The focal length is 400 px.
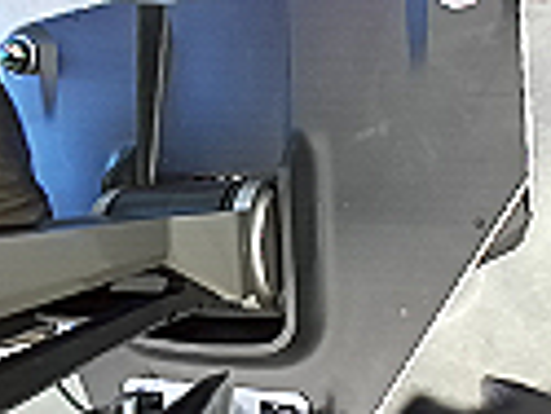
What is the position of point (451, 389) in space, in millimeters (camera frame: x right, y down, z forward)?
(299, 311, 653)

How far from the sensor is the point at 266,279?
0.356 metres

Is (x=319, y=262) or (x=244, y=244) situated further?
(x=319, y=262)

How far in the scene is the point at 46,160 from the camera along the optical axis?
541 millimetres

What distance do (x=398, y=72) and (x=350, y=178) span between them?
11.4cm

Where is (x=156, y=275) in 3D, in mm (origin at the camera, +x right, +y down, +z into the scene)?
(-82, 48, 285)

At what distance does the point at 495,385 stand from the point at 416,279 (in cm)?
26.5

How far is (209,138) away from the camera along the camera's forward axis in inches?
19.22

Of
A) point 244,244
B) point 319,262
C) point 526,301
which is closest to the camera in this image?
point 244,244

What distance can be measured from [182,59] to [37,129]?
214 millimetres

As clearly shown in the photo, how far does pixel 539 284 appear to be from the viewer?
599 millimetres

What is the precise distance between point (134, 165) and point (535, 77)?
0.591m

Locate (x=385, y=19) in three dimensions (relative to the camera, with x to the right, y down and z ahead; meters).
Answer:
(0.109, -0.186, 0.387)

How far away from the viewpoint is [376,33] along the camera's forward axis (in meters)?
0.390

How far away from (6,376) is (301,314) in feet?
0.839

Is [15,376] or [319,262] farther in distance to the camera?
[319,262]

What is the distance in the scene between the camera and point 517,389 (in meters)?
0.099

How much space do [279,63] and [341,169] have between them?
0.150 m

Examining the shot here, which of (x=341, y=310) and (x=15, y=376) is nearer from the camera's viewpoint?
(x=15, y=376)

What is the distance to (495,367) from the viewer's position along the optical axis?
621 millimetres

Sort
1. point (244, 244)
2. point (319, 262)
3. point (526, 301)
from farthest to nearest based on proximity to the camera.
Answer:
point (526, 301) → point (319, 262) → point (244, 244)

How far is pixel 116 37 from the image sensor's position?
1.685 ft

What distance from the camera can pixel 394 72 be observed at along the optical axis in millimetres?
384
